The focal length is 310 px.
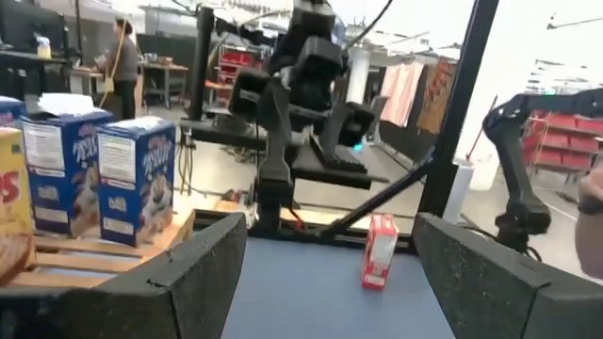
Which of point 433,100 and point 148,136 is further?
point 433,100

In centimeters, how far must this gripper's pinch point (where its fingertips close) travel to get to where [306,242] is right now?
61.3

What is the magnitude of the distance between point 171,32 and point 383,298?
5.372 m

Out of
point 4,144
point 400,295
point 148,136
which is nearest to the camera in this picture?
point 4,144

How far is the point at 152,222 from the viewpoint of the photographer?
1.079 ft

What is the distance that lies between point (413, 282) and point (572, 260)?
3.078 metres

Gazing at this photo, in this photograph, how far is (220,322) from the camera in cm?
8.5

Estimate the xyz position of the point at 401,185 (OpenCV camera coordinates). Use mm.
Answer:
(215, 30, 673)

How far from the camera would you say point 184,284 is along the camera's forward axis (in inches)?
2.50

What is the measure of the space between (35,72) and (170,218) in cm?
427.3

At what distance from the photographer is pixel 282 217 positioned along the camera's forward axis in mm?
751

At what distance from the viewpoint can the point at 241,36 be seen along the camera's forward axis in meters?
1.144

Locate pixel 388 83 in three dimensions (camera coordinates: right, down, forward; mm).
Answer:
(1453, -1531, 5238)

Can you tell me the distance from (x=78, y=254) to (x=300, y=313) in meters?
0.328

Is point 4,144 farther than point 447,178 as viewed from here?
No

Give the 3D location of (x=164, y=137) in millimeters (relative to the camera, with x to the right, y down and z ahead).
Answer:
(-148, -37, 323)

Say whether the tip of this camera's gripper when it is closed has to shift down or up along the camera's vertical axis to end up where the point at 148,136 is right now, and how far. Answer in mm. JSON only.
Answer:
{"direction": "up", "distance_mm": 54}

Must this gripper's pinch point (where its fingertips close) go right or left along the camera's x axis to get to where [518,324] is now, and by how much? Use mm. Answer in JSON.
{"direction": "right", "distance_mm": 34}

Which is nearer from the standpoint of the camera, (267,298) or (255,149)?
(267,298)

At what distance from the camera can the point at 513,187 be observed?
71.3 cm

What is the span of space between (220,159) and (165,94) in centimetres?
226.9

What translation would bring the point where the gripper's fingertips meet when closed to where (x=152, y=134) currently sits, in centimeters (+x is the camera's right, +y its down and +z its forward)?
(-16.0, -5.7, 19.0)

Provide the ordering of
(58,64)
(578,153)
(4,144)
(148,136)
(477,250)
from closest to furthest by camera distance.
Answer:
(477,250), (4,144), (148,136), (58,64), (578,153)

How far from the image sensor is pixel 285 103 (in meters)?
0.360

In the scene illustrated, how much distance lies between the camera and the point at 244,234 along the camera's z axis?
0.342 ft

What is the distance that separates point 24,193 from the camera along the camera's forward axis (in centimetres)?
24.9

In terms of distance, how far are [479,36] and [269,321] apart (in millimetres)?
643
